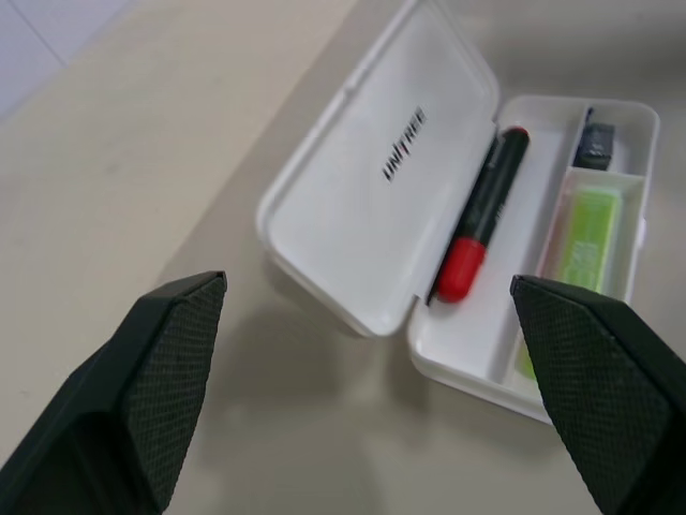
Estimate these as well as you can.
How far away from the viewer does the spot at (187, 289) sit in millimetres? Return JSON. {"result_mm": 84}
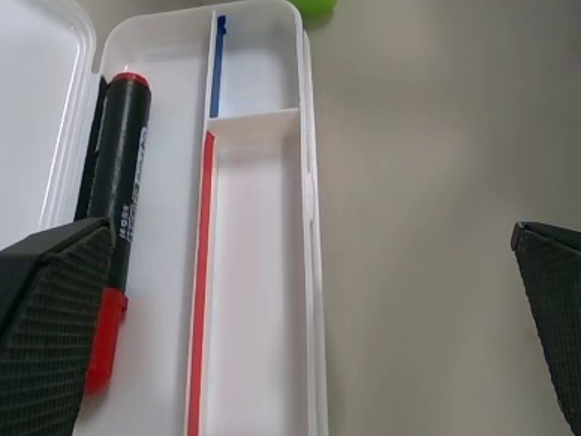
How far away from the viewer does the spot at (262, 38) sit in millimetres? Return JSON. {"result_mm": 239}
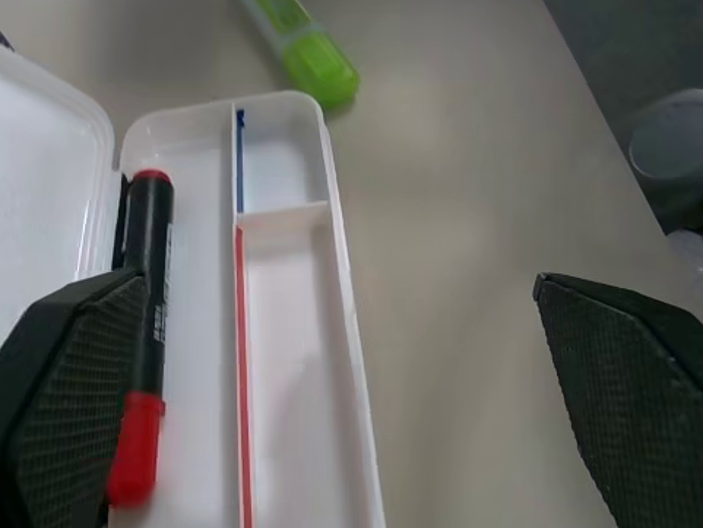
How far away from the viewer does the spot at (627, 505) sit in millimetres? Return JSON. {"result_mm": 79}
